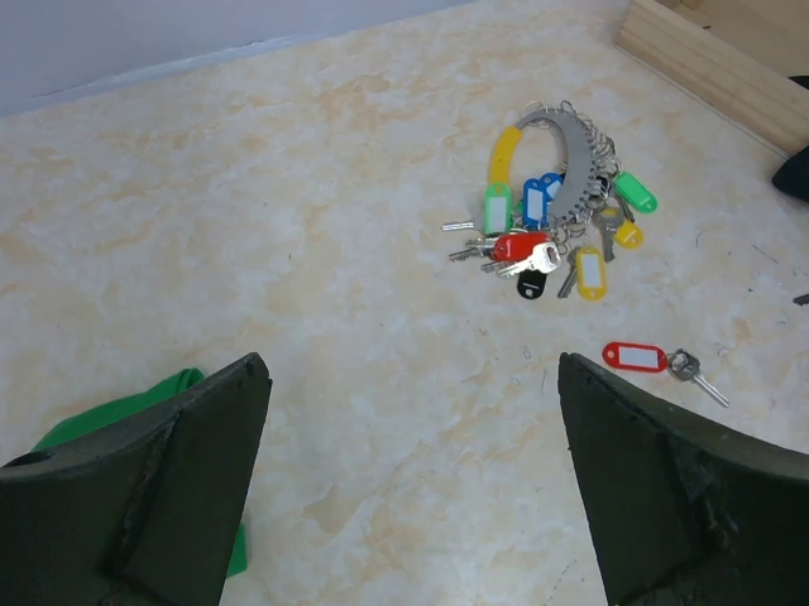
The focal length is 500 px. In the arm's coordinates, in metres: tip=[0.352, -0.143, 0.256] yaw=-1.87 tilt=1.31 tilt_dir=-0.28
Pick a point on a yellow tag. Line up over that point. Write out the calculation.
Yellow tag: pixel (590, 277)
Spot straight below the gripper: (432, 464)
Gap right in the image ≈ 0.135 m
Gap up in the image ≈ 0.150 m
Image right, in the arm's axes = (cos(yaw), sin(yaw)) = (cos(-1.87), sin(-1.87)) = (-0.295, -0.956)
Image up, in the arm's axes = (-sin(yaw), cos(yaw)) = (0.956, -0.295)
Move = gap right * image right + gap up * image up = 0.135 * (-0.295, -0.956) + 0.150 * (0.956, -0.295) = (0.104, -0.173) m
Target = tip + move = (0.352, -0.143) + (0.104, -0.173) = (0.456, -0.316) m
Distance to move = sqrt(0.104^2 + (-0.173)^2) = 0.202 m
Lined up before moving (within 0.02 m)? 0.202 >= 0.02, so no
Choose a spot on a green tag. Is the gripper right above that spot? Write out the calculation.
Green tag: pixel (630, 188)
Spot straight below the gripper: (432, 464)
Gap right in the image ≈ 0.180 m
Gap up in the image ≈ 0.235 m
Image right, in the arm's axes = (cos(yaw), sin(yaw)) = (cos(-1.87), sin(-1.87)) = (-0.295, -0.956)
Image up, in the arm's axes = (-sin(yaw), cos(yaw)) = (0.956, -0.295)
Move = gap right * image right + gap up * image up = 0.180 * (-0.295, -0.956) + 0.235 * (0.956, -0.295) = (0.172, -0.241) m
Target = tip + move = (0.352, -0.143) + (0.172, -0.241) = (0.524, -0.384) m
Distance to move = sqrt(0.172^2 + (-0.241)^2) = 0.296 m
Lined up (within 0.02 m)? 0.296 >= 0.02, so no
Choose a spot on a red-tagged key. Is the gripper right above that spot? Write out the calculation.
Red-tagged key: pixel (627, 356)
Spot straight below the gripper: (432, 464)
Gap right in the image ≈ 0.155 m
Gap up in the image ≈ 0.081 m
Image right, in the arm's axes = (cos(yaw), sin(yaw)) = (cos(-1.87), sin(-1.87)) = (-0.295, -0.956)
Image up, in the arm's axes = (-sin(yaw), cos(yaw)) = (0.956, -0.295)
Move = gap right * image right + gap up * image up = 0.155 * (-0.295, -0.956) + 0.081 * (0.956, -0.295) = (0.032, -0.172) m
Target = tip + move = (0.352, -0.143) + (0.032, -0.172) = (0.384, -0.315) m
Distance to move = sqrt(0.032^2 + (-0.172)^2) = 0.175 m
Lined up (within 0.02 m)? 0.175 >= 0.02, so no
